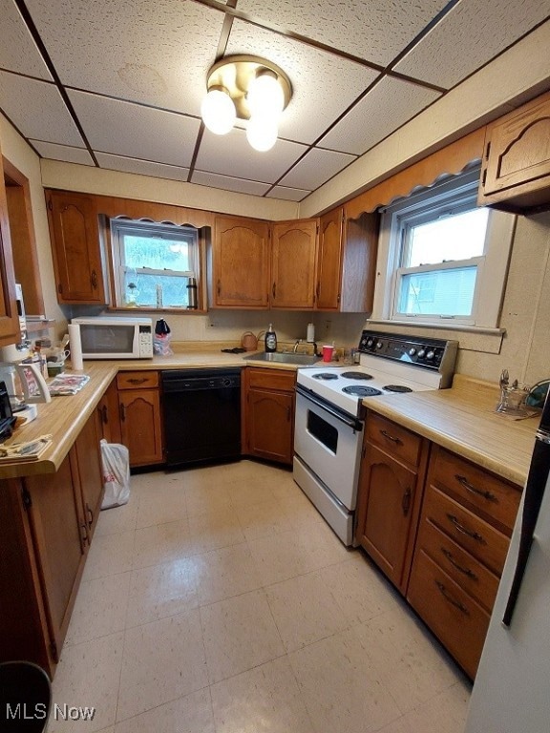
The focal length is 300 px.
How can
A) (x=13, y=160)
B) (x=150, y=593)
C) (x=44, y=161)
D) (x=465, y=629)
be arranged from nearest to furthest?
1. (x=465, y=629)
2. (x=150, y=593)
3. (x=13, y=160)
4. (x=44, y=161)

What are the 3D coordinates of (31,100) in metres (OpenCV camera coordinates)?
(-1.19, -1.30, 1.45)

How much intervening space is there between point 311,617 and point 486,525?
0.86 metres

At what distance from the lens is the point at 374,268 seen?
2348 mm

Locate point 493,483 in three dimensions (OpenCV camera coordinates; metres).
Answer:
(0.69, 0.37, 0.94)

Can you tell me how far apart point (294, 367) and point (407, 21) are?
1.77m

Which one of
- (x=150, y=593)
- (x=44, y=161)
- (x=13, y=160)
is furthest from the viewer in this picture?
(x=44, y=161)

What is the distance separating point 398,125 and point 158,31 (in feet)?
3.88

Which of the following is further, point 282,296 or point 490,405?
point 282,296

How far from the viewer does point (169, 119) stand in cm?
158

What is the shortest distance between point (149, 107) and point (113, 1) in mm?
552

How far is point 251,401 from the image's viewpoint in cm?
248

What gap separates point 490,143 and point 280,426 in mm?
2019

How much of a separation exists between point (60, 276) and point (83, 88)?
1.29 meters

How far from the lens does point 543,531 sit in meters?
0.64

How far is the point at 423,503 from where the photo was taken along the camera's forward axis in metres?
1.21

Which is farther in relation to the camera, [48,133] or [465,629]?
[48,133]

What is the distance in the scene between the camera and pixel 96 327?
2273 millimetres

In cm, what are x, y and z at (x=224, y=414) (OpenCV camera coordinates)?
(-41, 40, 243)

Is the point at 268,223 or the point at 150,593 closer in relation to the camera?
the point at 150,593

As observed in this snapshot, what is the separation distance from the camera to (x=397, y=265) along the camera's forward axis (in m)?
2.22

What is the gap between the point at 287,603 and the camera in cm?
136

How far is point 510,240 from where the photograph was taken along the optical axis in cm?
142
